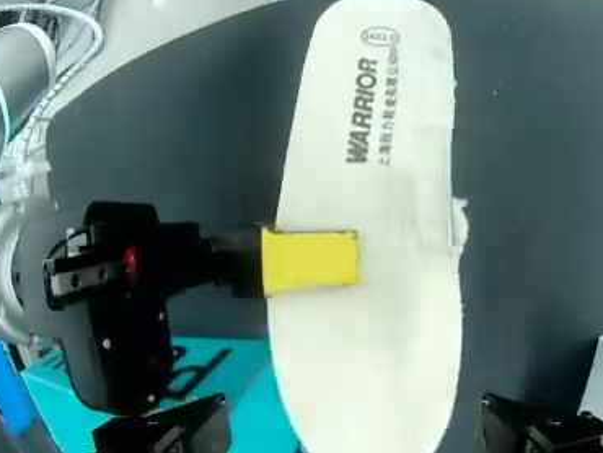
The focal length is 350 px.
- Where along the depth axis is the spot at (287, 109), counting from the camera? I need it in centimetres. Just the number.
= 32.7
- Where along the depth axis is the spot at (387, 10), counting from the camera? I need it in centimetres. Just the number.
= 13.9
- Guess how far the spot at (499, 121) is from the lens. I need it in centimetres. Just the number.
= 26.3
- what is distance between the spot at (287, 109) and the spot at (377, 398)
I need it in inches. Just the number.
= 10.9
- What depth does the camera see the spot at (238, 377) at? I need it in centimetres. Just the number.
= 30.4
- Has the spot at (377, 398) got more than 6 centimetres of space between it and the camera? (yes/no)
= Yes.
